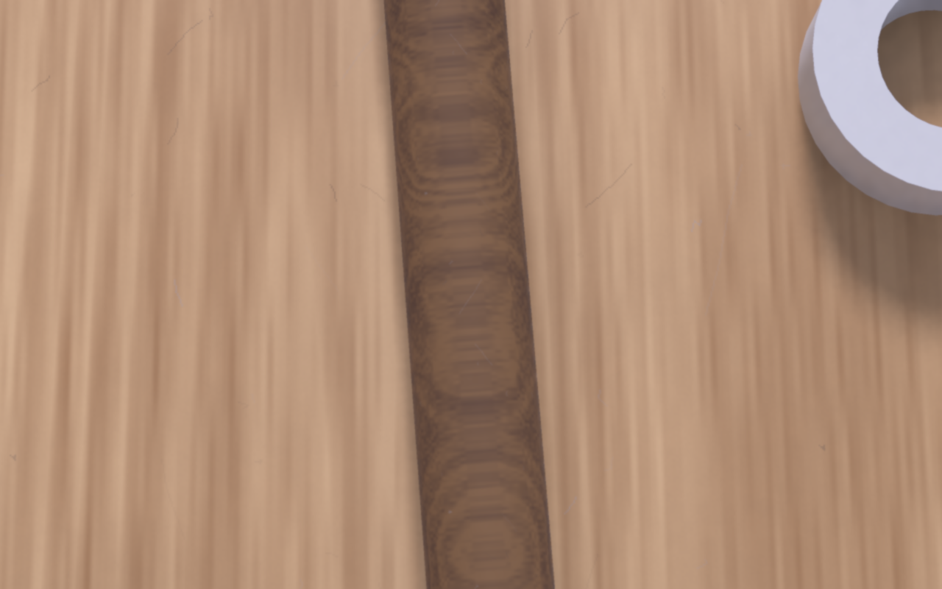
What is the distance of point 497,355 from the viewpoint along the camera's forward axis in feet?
1.26

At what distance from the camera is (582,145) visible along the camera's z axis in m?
0.42

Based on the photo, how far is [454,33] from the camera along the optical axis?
39.5 cm

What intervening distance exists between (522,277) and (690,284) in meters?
0.04

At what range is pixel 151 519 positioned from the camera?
1.318 ft

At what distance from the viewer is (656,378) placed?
0.41 metres

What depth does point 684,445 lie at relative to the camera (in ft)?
1.33

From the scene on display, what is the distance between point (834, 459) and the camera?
40.4 centimetres

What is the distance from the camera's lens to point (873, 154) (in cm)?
39.6

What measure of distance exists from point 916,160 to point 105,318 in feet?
0.55

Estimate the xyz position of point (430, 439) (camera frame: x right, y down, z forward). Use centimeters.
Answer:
(-0.8, 2.8, 38.4)

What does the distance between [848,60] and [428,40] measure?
3.35 inches

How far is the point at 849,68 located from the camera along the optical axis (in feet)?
1.31

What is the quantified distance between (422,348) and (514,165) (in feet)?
0.14

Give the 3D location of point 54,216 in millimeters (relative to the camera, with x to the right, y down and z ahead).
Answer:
(-87, -16, 414)

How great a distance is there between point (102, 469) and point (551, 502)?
0.301ft

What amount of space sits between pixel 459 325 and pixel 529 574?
5.0 centimetres

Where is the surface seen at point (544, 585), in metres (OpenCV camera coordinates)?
(0.014, 0.056, 0.379)
